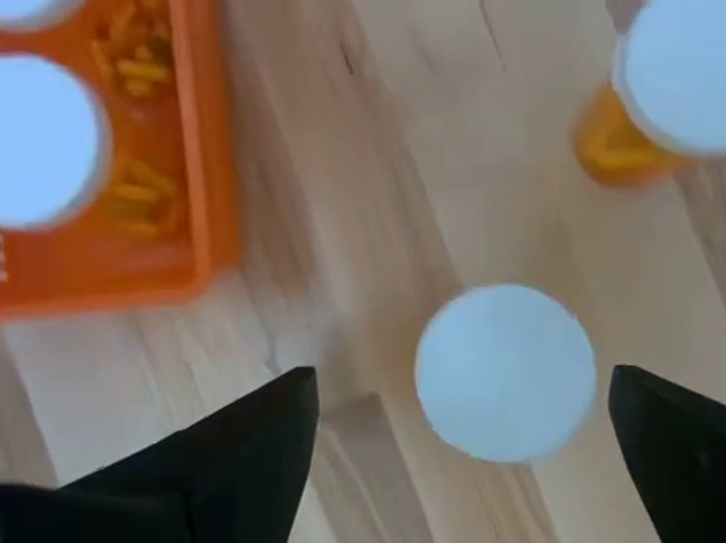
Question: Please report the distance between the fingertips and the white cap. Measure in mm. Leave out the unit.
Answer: 24

